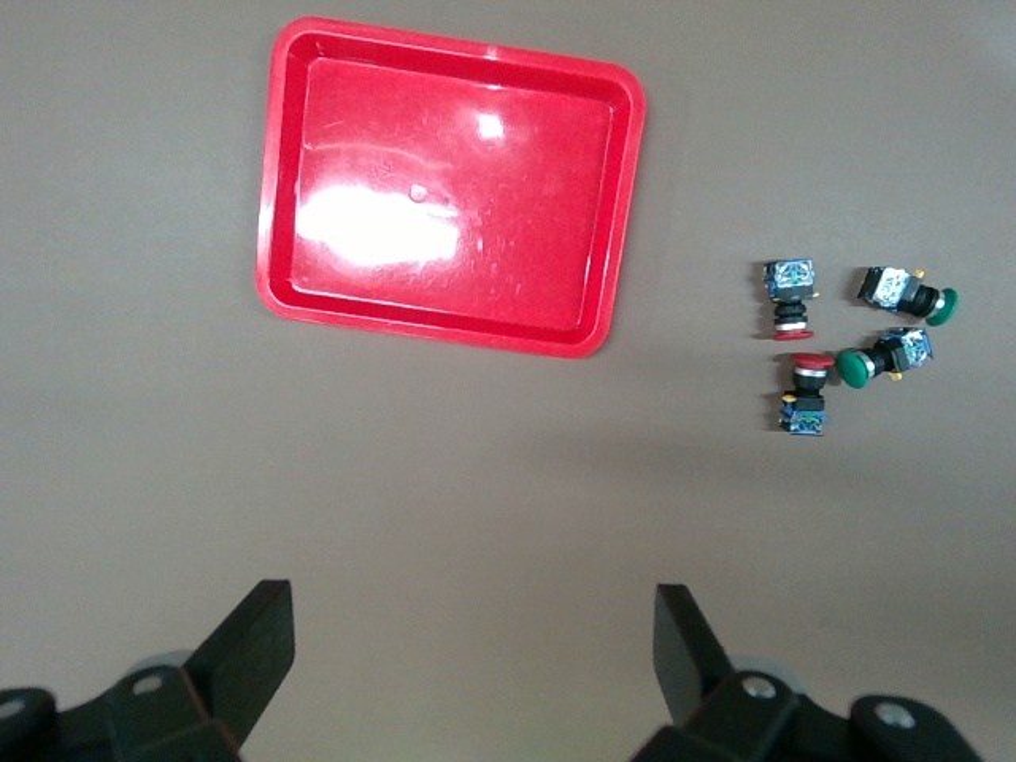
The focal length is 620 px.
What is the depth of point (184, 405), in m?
0.618
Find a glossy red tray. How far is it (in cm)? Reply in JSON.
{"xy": [450, 178], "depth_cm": 58.2}
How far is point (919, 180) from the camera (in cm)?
58.9
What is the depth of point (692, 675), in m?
0.117
